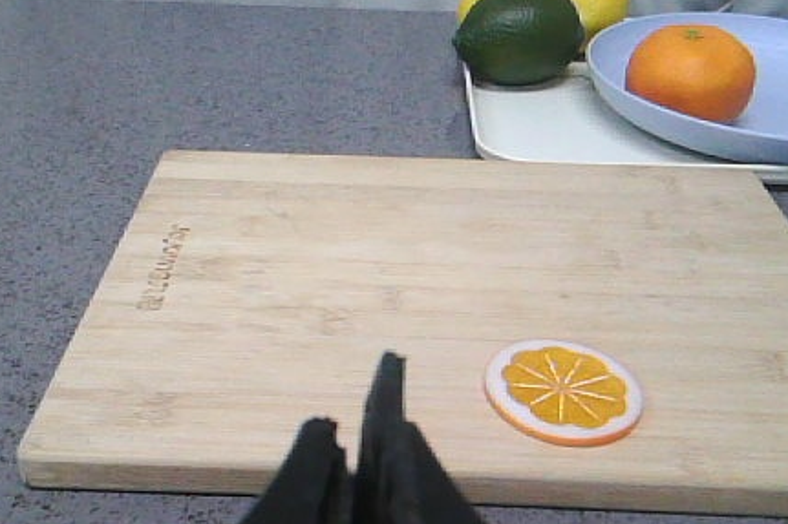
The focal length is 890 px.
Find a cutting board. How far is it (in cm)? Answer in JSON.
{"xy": [264, 276], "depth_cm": 40.6}
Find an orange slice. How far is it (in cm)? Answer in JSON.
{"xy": [564, 393], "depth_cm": 33.7}
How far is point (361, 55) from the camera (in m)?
0.696
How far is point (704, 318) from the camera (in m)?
0.385
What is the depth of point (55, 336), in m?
0.393
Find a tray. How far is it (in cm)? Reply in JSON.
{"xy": [560, 121], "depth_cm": 59.2}
